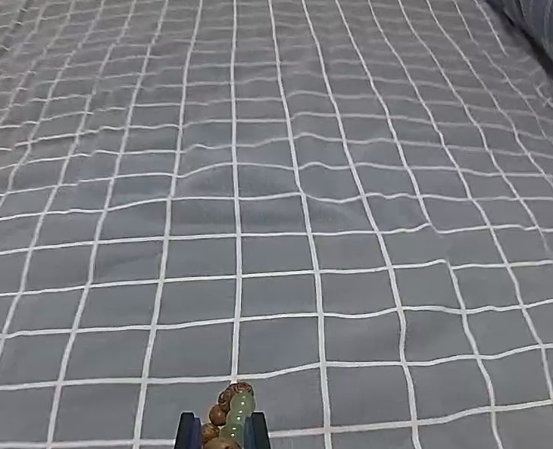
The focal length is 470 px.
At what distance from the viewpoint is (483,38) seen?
615 mm

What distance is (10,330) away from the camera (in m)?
0.257

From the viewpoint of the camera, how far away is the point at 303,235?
328mm

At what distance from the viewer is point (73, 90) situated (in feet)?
1.529

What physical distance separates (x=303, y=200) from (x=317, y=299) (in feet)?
0.307

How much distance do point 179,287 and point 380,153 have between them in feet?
0.710

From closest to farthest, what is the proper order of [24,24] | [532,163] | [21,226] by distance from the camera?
[21,226], [532,163], [24,24]

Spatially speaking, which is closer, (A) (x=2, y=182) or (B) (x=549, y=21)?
(A) (x=2, y=182)

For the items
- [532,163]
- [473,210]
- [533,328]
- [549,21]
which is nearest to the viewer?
[533,328]

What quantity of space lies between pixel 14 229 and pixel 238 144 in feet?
0.653

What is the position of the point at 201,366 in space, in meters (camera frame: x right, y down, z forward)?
(-0.041, 0.078, 0.247)

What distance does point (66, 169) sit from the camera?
1.226 feet

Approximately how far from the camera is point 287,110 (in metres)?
0.441

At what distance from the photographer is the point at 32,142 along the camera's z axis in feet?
1.322

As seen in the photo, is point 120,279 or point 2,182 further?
point 2,182

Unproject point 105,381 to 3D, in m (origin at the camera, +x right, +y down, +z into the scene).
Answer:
(-0.095, 0.085, 0.236)

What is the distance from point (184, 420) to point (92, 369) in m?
0.160

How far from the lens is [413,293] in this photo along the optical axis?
0.292m

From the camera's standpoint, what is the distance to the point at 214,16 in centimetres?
59.6

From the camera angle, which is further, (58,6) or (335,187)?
(58,6)

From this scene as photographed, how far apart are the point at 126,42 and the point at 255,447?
56.2 cm

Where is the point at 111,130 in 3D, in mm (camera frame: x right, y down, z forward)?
(-150, -92, 414)

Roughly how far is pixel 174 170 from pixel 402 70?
0.993ft
